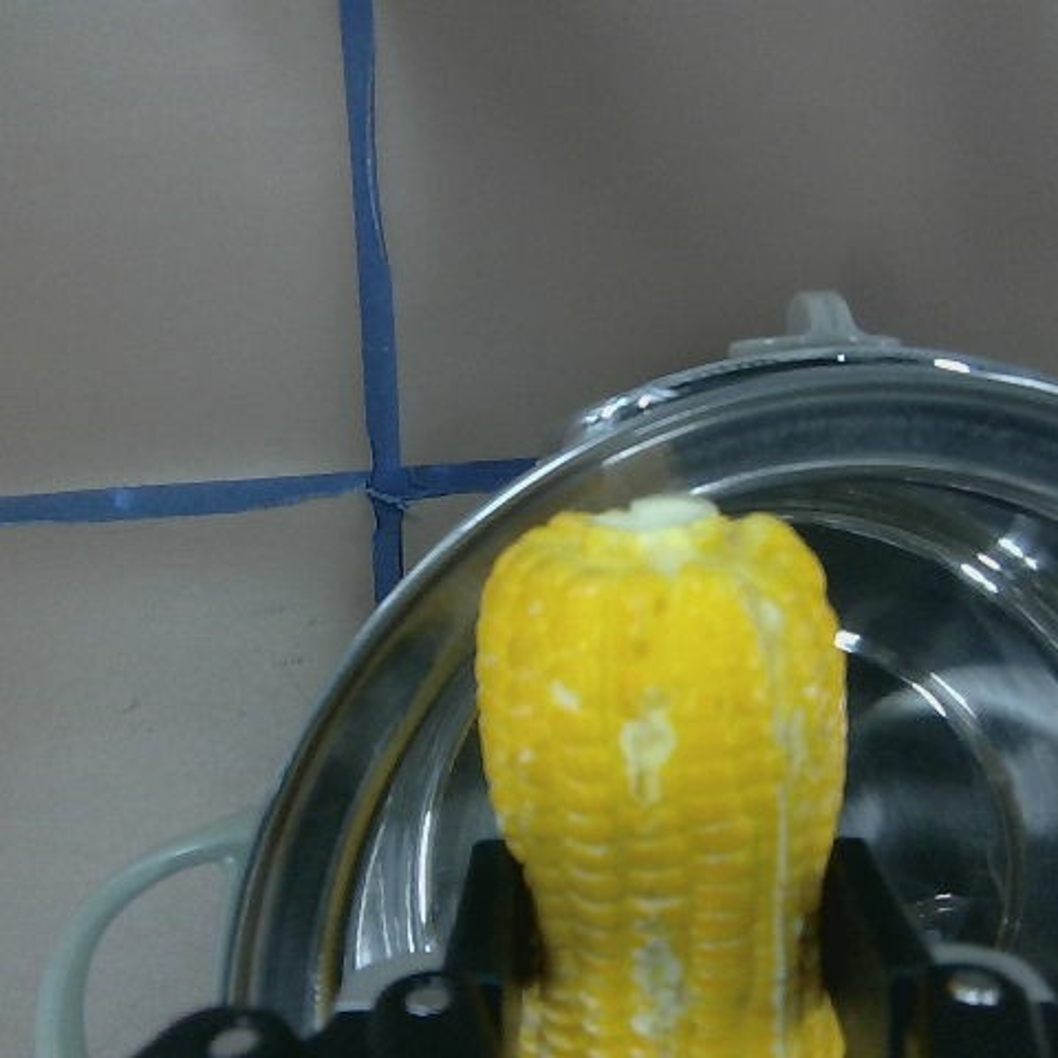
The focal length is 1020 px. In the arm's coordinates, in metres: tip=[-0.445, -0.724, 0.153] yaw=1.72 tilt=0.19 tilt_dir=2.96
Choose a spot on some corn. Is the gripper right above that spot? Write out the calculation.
Corn: at (657, 662)
Going straight down, the gripper lands at: (667, 899)
Error right in the image ≈ -0.003 m
Error up in the image ≈ 0.038 m
Image right, in the arm's axes = (cos(yaw), sin(yaw)) = (cos(1.72), sin(1.72)) = (-0.149, 0.989)
Image up, in the arm's axes = (-sin(yaw), cos(yaw)) = (-0.989, -0.149)
Move = error right × image right + error up × image up = -0.003 × (-0.149, 0.989) + 0.038 × (-0.989, -0.149) = (-0.037, -0.009) m
Goal = tip + move = (-0.445, -0.724) + (-0.037, -0.009) = (-0.482, -0.733) m
Length of the move = √((-0.037)² + (-0.009)²) = 0.038 m
Lined up (within 0.02 m)? 0.038 ≥ 0.02, so no
